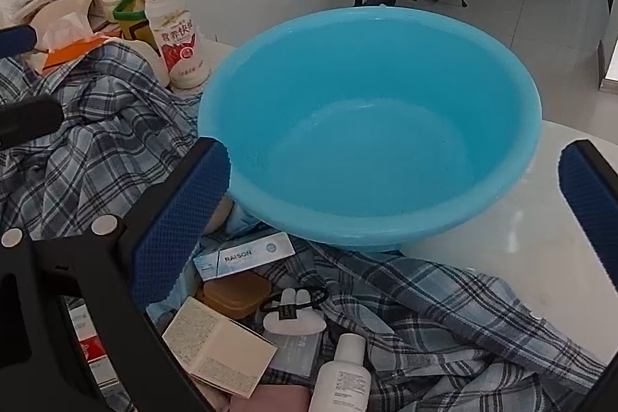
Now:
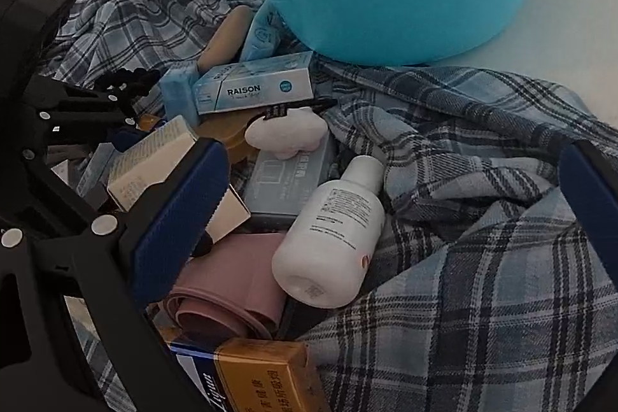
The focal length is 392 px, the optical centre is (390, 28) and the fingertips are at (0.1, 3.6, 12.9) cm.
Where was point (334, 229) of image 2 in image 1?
[347, 401]
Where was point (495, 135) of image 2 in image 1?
[446, 328]
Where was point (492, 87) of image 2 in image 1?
[445, 284]
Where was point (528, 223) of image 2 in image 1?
[466, 394]
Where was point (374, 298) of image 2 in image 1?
out of view
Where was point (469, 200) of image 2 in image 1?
[429, 376]
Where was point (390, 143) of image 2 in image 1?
[373, 332]
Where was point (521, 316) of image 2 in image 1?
out of view
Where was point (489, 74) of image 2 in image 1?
[443, 271]
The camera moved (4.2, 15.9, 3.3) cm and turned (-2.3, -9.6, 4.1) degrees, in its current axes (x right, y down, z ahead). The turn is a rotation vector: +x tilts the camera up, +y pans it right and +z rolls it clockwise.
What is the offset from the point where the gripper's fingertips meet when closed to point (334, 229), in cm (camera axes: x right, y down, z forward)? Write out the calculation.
In image 1: (347, 401)
Lens distortion: too large to triangulate
Depth by eye ≈ 14.7 cm
Right of the camera ≈ -2.3 cm
Down from the camera ≈ 8.4 cm
From the fingertips = (right, down, depth) - fingertips = (-2.3, 8.4, 14.7) - (0.1, 3.6, 12.9) = (-2.4, 4.8, 1.8) cm
Between the fingers? no
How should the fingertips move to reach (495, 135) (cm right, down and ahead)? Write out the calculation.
In image 1: (446, 328)
Lens distortion: too large to triangulate
Depth by eye ≈ 19.1 cm
Right of the camera ≈ 5.4 cm
Down from the camera ≈ 5.5 cm
From the fingertips = (right, down, depth) - fingertips = (5.4, 5.5, 19.1) - (0.1, 3.6, 12.9) = (5.3, 1.9, 6.2) cm
Between the fingers? no
